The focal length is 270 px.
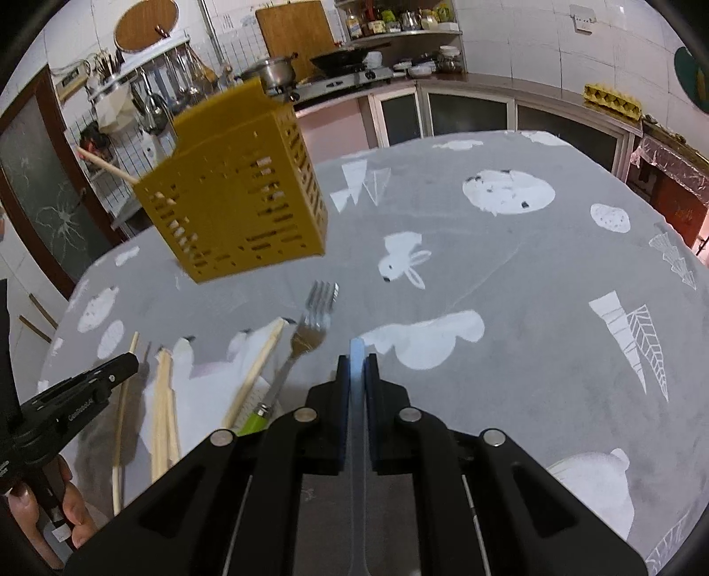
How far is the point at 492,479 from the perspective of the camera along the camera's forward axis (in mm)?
47

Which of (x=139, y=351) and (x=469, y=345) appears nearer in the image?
(x=469, y=345)

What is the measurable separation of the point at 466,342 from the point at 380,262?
3.72 inches

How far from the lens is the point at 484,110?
92.8 centimetres

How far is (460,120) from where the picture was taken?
1.09 meters

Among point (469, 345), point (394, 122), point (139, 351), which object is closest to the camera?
point (469, 345)

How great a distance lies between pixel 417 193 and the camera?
0.27 m

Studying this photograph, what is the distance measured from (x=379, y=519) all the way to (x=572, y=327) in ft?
0.54

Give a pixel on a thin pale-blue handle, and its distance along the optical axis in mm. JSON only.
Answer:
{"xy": [357, 398], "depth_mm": 115}

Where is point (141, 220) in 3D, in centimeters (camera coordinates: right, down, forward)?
(-86.8, -28.4, 82.6)

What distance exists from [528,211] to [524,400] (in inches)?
7.29

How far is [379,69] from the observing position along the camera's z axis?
1.03 metres

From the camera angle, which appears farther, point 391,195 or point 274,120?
point 391,195

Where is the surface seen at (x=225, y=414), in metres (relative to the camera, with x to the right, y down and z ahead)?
(-0.087, 0.082, 0.154)

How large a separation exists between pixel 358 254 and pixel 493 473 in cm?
19.8

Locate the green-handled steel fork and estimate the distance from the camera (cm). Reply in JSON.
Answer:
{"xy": [312, 325], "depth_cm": 18.9}

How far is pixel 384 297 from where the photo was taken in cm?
19.2

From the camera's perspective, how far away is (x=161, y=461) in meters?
0.13

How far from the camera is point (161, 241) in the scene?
1.181 ft
